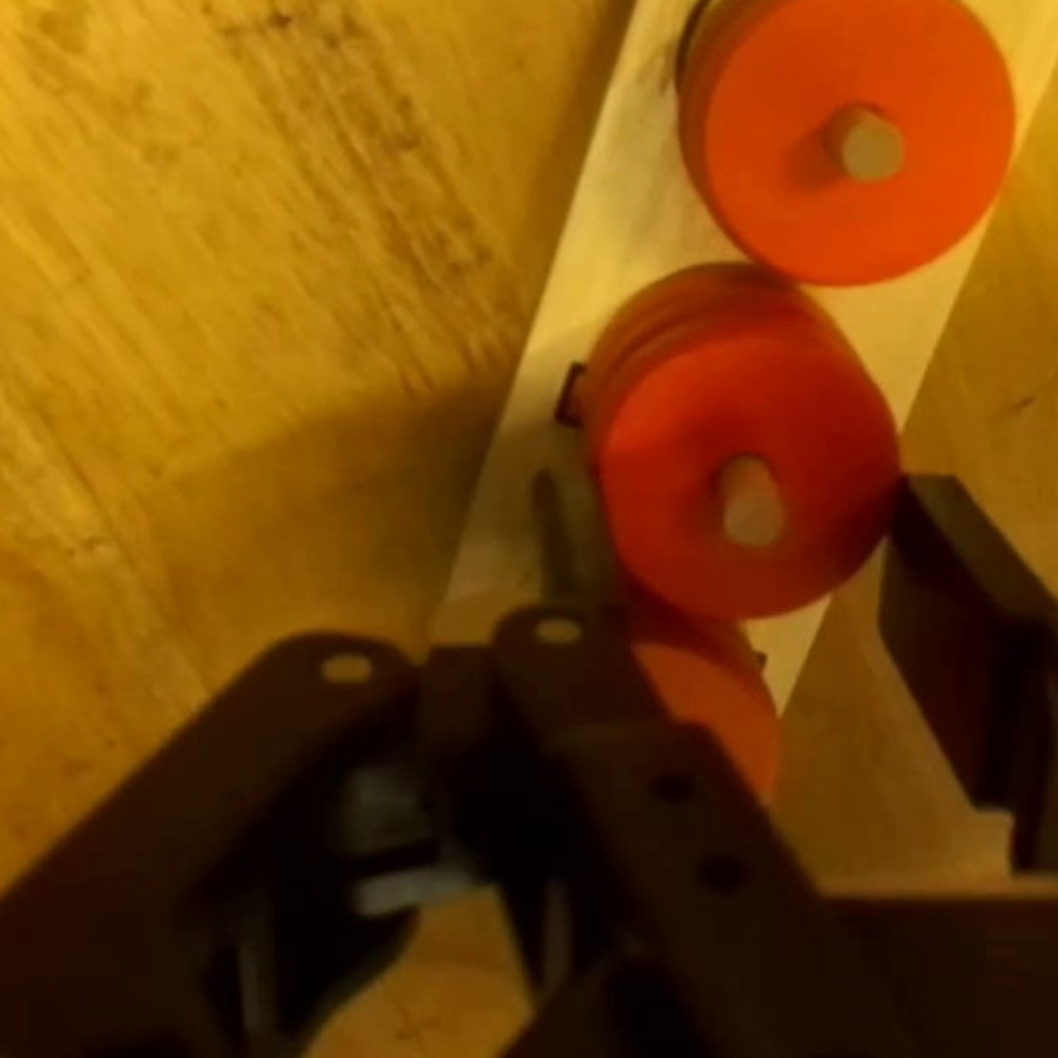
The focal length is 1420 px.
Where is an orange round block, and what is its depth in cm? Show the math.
Pixel: (848, 95)
Opposite edges: (681, 121), (1014, 121)
Apparent size = 1014 - 681 = 333 px
Physical size: about 3.7 cm
Distance = focal length * physical size / apparent size = 1420 * 3.7 / 333 = 15.8 cm
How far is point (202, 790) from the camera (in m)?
0.103
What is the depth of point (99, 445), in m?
0.208
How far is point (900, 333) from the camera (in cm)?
18.9
